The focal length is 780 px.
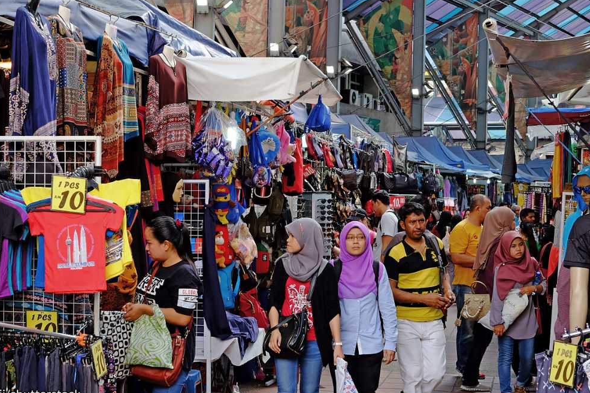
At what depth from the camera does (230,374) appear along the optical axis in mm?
6069

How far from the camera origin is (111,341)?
439 centimetres

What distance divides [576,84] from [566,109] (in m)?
4.79

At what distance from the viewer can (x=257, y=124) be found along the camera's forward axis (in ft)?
23.1

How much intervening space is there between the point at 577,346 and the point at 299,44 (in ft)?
49.6

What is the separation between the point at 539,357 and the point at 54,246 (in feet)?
7.41

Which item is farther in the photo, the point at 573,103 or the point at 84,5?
the point at 573,103

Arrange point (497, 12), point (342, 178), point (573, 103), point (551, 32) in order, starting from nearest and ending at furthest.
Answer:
point (573, 103) < point (342, 178) < point (497, 12) < point (551, 32)

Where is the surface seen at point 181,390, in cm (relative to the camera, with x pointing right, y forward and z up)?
(-69, 481, -119)

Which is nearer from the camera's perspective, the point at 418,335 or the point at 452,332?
the point at 418,335

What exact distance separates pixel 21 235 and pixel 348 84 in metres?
24.1

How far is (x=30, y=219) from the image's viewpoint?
12.1 ft

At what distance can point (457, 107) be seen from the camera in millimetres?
28117

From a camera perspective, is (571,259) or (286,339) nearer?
(571,259)

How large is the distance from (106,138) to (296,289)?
1.50m

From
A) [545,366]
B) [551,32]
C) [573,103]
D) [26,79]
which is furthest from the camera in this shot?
[551,32]

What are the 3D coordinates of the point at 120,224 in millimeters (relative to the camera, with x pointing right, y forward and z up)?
(-822, 3700, -131)

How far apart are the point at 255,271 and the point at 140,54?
8.55 feet

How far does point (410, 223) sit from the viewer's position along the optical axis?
5541 millimetres

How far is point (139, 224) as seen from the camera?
5215mm

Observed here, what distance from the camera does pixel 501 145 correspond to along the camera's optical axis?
37219 mm

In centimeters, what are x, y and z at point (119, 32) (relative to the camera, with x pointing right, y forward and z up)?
(-120, 533, 112)

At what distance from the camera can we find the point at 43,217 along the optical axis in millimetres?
3666
